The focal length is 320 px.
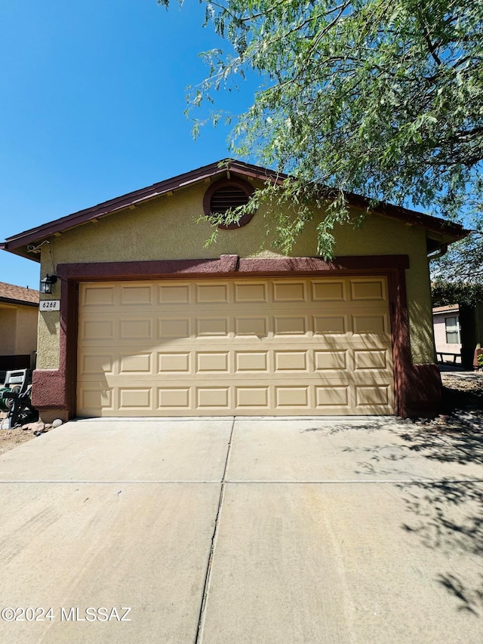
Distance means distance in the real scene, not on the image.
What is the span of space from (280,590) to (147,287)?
5216mm

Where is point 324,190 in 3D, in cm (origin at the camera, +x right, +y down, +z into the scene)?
(137, -218, 528)

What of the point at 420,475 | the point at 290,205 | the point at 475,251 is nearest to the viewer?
the point at 420,475

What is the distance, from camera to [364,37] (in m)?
3.76

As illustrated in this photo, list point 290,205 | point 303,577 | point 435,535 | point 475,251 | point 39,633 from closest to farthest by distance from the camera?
point 39,633 → point 303,577 → point 435,535 → point 290,205 → point 475,251

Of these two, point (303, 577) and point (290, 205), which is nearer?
point (303, 577)

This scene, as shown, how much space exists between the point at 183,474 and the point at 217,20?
5.53m

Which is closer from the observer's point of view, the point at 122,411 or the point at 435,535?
the point at 435,535

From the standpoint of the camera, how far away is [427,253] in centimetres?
606

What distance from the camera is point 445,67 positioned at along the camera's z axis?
3.62 metres

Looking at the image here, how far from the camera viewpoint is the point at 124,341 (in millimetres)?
6086

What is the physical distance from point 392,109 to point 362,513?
459cm

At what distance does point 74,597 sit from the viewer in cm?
202

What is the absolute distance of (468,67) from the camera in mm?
3379

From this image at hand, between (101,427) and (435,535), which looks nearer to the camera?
(435,535)

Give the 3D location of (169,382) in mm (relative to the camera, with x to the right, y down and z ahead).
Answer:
(-1361, 1140, 6004)

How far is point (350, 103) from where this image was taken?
4.03 meters

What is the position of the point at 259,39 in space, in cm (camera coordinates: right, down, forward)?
(23, -353, 398)

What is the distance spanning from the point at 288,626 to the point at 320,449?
2.68 m

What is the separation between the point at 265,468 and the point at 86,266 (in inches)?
189

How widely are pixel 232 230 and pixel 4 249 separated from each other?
14.1 feet

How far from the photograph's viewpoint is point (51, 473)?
3.78m

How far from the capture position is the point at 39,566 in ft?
7.55
